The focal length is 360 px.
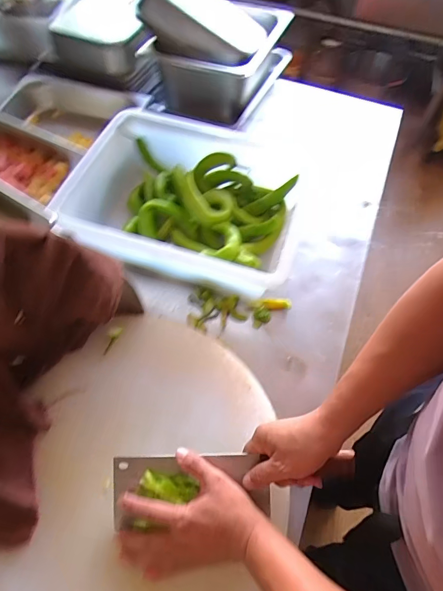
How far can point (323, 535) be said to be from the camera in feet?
3.40

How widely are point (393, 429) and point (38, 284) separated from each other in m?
0.48

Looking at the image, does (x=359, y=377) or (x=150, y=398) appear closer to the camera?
(x=359, y=377)

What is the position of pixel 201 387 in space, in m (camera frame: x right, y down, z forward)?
(-0.030, 0.137, 0.540)

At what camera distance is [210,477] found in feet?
1.39

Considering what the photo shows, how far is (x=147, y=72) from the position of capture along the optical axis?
31.42 inches

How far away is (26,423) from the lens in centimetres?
48.9

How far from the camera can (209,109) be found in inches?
33.89

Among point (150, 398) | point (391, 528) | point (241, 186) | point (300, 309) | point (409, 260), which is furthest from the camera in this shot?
point (409, 260)

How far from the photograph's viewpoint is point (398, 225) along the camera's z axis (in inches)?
74.38

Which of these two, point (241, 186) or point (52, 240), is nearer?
point (52, 240)

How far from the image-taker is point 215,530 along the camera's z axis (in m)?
0.40

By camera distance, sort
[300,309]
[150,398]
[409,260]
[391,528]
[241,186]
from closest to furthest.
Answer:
[391,528], [150,398], [300,309], [241,186], [409,260]

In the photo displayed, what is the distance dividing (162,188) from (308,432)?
49.0 cm

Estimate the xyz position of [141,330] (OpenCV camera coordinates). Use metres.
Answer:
(-0.125, 0.054, 0.562)

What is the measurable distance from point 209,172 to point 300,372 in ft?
1.37

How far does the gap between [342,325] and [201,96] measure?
1.946 ft

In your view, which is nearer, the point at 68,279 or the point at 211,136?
the point at 68,279

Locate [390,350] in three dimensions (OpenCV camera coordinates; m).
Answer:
(0.185, 0.060, 0.394)

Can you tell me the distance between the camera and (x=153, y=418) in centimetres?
52.1

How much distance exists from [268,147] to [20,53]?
67.4 centimetres

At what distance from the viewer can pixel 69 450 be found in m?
0.49

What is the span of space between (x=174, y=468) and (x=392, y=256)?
153.9 centimetres
